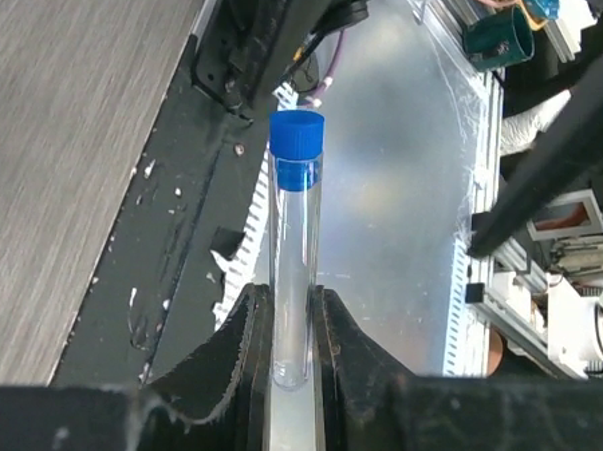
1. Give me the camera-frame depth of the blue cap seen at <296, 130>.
It's roughly 11.5 cm from the lens.
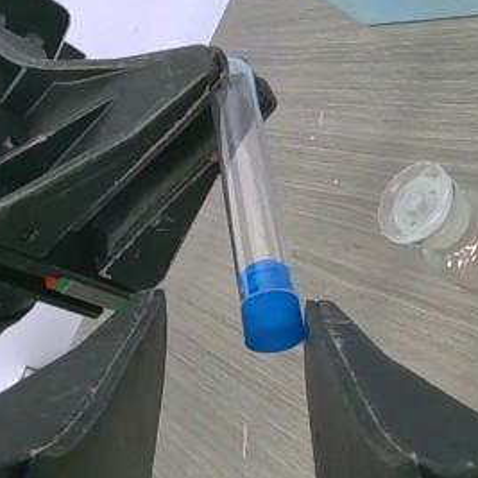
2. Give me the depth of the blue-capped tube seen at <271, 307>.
It's roughly 13.9 cm from the lens.
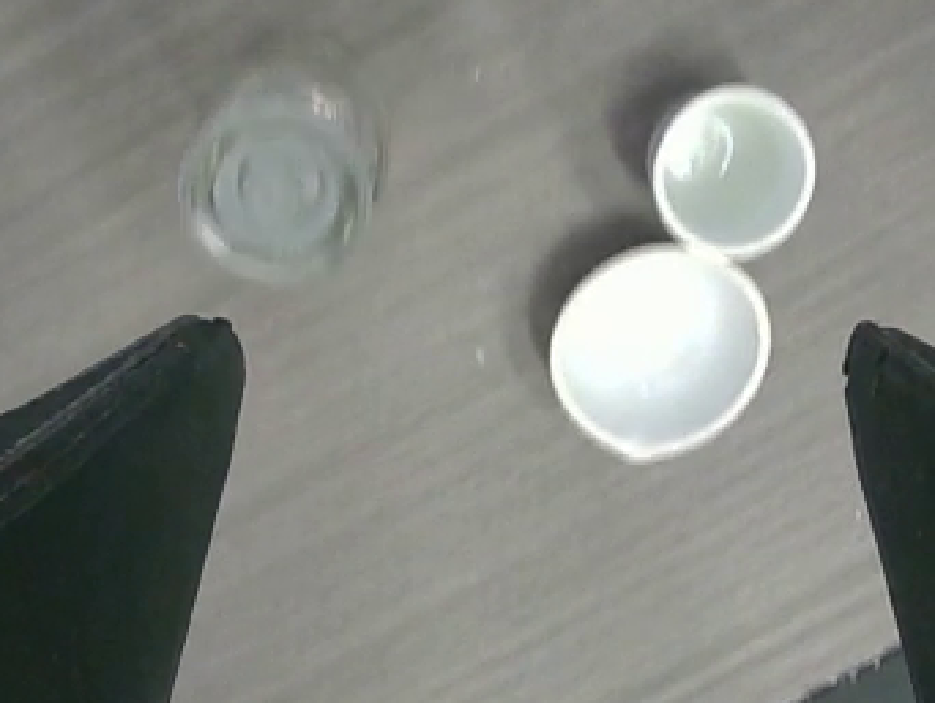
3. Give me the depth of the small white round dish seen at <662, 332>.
It's roughly 32.2 cm from the lens.
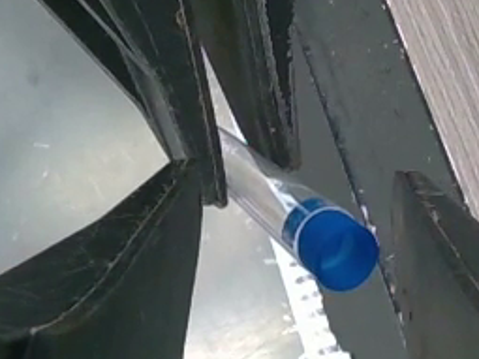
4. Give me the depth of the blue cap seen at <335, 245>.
It's roughly 13.0 cm from the lens.
